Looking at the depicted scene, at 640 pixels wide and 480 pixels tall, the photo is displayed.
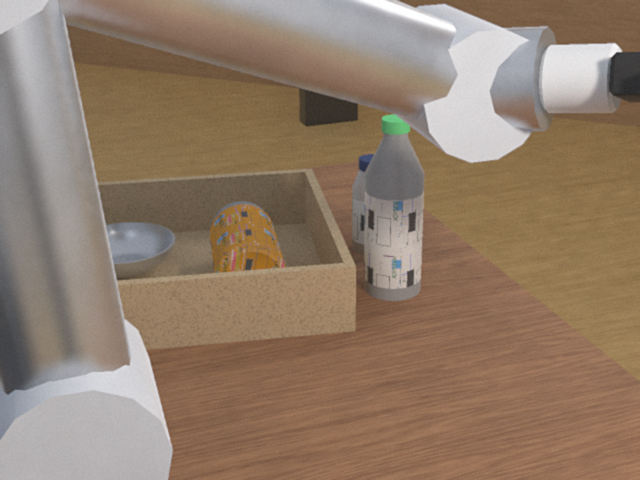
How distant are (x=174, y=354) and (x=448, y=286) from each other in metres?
0.327

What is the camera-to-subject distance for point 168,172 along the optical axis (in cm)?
339.5

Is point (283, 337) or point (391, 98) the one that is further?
point (283, 337)

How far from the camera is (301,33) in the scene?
56.5cm

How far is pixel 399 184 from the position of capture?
0.991 metres

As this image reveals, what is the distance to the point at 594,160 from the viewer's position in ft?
11.358

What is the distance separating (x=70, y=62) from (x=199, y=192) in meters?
0.722

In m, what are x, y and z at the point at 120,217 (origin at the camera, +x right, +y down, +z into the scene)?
(-0.254, -0.029, 1.201)

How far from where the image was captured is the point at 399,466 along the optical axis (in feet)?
2.554

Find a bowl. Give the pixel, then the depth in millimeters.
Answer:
[138,247], 1158 millimeters

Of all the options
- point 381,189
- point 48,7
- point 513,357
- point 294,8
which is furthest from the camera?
point 381,189

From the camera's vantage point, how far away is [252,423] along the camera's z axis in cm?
83.6

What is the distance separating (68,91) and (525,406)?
54.1cm

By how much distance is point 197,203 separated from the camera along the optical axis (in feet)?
3.968

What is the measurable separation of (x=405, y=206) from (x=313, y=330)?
0.164 m

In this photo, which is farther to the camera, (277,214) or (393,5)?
(277,214)

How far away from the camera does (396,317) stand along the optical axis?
101.2 cm

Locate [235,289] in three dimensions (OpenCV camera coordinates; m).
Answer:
(-0.085, 0.050, 0.944)
